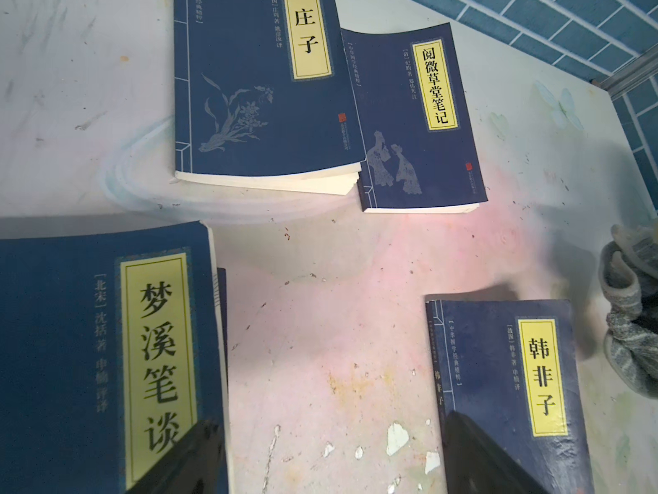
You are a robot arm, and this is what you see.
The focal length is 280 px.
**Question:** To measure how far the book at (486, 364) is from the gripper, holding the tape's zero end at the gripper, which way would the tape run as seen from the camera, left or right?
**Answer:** right

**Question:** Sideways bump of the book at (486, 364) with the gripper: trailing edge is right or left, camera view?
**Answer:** left

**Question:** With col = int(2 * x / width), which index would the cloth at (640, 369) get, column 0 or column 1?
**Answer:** column 1

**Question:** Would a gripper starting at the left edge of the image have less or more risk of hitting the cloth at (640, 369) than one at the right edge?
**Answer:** less

